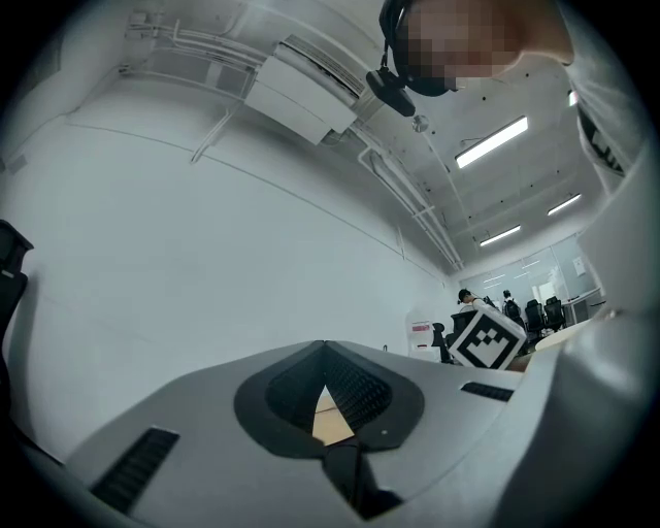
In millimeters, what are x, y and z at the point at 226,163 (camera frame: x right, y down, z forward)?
(-753, -737, 904)

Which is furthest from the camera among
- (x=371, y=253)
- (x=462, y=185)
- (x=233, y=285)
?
(x=462, y=185)

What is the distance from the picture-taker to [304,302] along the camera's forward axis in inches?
38.32

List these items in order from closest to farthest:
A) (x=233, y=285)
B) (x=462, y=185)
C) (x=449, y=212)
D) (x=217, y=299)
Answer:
(x=217, y=299) < (x=233, y=285) < (x=462, y=185) < (x=449, y=212)

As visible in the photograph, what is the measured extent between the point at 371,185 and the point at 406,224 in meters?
1.16

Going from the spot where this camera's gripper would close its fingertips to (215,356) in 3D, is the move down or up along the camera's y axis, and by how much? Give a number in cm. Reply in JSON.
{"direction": "down", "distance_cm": 37.9}

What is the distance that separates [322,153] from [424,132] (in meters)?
1.29

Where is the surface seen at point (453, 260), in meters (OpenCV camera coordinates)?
(3.517, -0.087, 3.715)

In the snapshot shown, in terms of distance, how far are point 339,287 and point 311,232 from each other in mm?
489

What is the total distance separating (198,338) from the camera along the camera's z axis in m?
0.55

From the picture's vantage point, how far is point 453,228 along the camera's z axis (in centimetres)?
392.4

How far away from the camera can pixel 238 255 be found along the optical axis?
80.2 cm

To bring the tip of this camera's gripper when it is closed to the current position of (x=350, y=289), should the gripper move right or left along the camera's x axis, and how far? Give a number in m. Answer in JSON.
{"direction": "right", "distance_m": 0.170}

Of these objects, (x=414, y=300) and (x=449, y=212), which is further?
(x=449, y=212)

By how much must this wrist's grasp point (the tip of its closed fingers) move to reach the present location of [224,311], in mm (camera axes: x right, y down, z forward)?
(-523, 187, 555)

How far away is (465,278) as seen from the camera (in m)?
4.27

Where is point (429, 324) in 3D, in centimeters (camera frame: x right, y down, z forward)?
(112.6, 68.3, 149.8)

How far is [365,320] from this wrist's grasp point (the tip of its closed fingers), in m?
1.28

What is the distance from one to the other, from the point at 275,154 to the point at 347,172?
1.16 meters

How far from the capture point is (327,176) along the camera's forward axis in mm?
1682

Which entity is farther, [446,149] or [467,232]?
[467,232]

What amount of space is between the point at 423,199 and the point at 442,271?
3.12 meters

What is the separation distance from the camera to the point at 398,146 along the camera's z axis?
6.768ft

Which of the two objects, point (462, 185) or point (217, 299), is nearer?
point (217, 299)

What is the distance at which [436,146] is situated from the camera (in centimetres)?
196.5

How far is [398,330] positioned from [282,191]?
179.6cm

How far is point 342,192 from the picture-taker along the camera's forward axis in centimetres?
177.0
